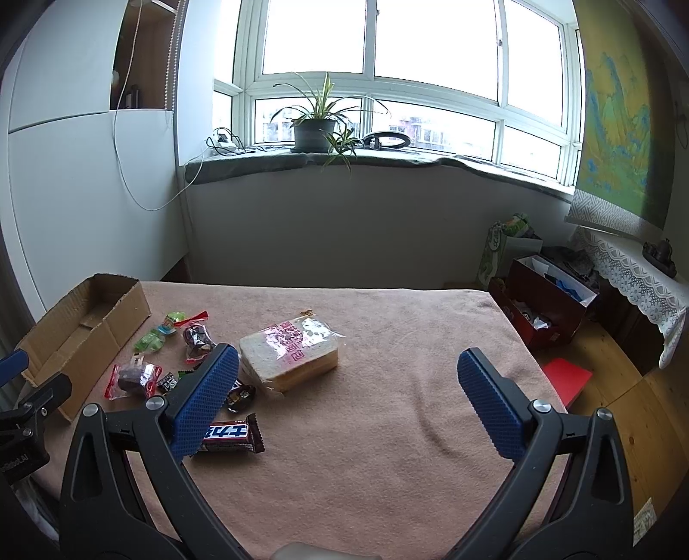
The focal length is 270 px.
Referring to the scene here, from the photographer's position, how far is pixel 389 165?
0.750 metres

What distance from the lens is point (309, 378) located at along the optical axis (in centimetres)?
28.4

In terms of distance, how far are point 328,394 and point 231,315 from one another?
7.91 inches

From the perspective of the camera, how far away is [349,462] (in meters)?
0.196

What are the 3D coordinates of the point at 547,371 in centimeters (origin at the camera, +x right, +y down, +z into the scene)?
(57.9, 28.7, 56.2)

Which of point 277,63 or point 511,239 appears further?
point 277,63

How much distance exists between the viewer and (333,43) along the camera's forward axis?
1.099 meters

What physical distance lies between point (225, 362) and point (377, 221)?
778mm

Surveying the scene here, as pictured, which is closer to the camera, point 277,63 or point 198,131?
point 198,131

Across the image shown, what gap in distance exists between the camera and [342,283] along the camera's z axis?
0.928 meters

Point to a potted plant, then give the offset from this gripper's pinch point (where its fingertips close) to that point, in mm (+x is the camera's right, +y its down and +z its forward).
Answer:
(314, 125), offset (-100, -493, 603)

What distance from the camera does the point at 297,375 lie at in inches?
10.31

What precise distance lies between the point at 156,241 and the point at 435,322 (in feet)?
2.558

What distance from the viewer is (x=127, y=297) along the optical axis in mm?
291

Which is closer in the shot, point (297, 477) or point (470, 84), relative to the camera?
point (297, 477)

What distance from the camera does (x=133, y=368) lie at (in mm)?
222

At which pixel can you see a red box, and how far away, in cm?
(542, 308), 63.8 cm

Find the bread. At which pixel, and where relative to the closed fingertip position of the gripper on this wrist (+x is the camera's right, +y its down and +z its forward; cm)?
(288, 351), offset (-6.3, 4.8, 14.1)

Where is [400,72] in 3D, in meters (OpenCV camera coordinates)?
(0.319, -1.179, 1.216)

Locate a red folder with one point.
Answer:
(566, 379)

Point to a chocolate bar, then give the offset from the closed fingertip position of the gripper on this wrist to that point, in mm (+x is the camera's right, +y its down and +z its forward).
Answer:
(228,437), offset (-107, 112, 59)

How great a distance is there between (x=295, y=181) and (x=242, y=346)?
597 mm
